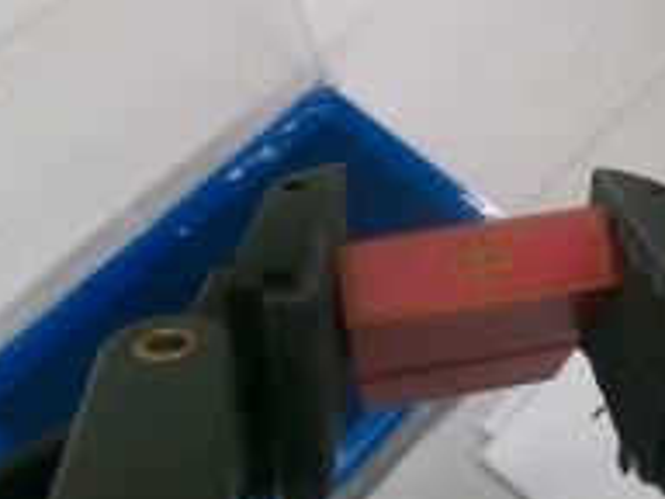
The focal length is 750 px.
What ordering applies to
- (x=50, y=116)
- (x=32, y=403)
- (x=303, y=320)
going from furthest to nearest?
(x=50, y=116) → (x=32, y=403) → (x=303, y=320)

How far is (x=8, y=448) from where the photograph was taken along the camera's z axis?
0.178m

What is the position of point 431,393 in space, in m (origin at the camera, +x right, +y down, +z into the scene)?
(0.016, 0.023, 0.120)

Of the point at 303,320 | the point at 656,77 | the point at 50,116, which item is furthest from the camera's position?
the point at 656,77

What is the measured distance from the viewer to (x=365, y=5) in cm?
25.7

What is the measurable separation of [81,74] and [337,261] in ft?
0.453

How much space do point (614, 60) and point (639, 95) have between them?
0.60 inches

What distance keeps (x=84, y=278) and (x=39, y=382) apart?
0.089 feet

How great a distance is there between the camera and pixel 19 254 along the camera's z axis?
218 mm

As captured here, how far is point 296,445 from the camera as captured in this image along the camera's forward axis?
0.275 ft

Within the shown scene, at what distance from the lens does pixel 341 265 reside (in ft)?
0.315

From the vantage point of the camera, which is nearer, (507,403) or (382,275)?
(382,275)

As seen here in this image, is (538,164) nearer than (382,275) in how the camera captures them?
No

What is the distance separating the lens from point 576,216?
9.8cm

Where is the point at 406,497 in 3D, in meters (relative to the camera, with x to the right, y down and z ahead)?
(0.019, 0.061, 0.181)

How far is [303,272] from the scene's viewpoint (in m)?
0.083

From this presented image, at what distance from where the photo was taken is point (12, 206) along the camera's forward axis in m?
0.217

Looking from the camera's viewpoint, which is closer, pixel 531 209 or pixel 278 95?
pixel 531 209

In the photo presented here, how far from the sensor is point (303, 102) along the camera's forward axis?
216 millimetres

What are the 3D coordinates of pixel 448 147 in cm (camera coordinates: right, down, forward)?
(3.6, -3.1, 22.9)

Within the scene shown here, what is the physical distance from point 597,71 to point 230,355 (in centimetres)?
20.3
